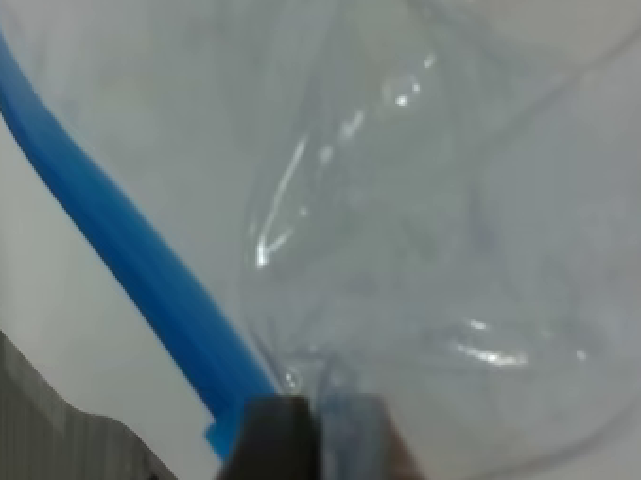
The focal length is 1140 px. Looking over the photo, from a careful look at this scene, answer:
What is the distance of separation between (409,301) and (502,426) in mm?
39

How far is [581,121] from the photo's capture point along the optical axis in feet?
0.858

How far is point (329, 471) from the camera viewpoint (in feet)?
0.329

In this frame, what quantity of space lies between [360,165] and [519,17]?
6.2 cm

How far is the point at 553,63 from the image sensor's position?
0.264 meters

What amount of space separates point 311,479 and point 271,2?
244 mm

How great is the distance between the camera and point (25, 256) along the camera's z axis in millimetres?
471

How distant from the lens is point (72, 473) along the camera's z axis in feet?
6.157

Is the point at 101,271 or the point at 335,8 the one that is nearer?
the point at 335,8

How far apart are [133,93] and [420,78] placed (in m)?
0.128

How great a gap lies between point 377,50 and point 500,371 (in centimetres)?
8.8

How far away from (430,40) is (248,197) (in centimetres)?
8.7

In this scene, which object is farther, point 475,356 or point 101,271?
point 101,271

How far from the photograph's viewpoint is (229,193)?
0.354 meters

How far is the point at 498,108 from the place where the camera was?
0.904 feet

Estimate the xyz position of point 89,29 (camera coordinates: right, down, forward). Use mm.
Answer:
(-80, -73, 390)

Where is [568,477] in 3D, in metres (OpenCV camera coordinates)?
(0.059, 0.056, 0.278)

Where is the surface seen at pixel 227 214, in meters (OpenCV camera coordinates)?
(-0.029, -0.008, 0.355)

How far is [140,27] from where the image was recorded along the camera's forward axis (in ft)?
1.222

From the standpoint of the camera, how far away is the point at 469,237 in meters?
0.287
